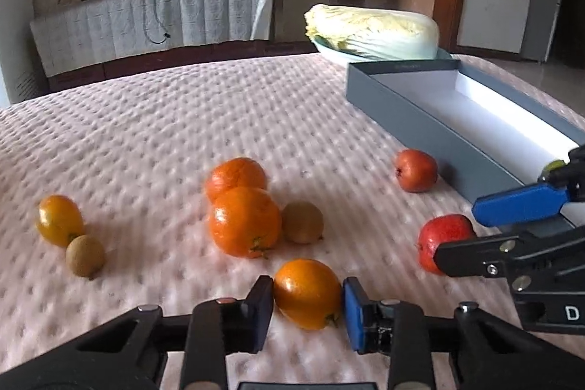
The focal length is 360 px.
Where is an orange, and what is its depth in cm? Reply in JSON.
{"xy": [308, 291], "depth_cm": 14.3}
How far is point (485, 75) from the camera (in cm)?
37.6
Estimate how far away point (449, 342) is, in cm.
9.0
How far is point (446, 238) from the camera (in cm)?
17.8
